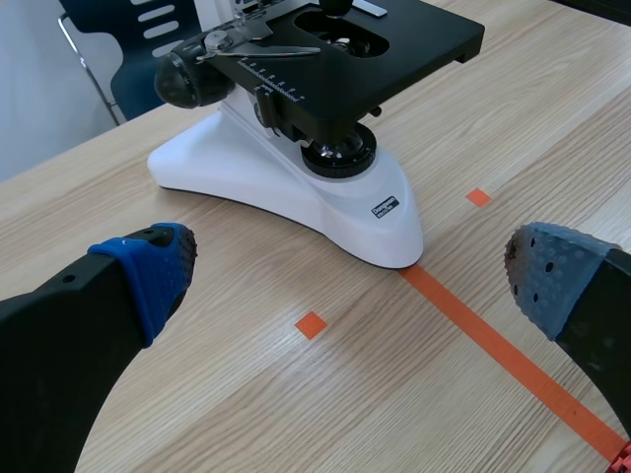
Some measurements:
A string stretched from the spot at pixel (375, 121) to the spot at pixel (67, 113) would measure 1059 mm.
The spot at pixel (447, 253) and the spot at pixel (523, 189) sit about 120 mm from each other.
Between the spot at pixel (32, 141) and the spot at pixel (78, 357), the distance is 1299 mm.
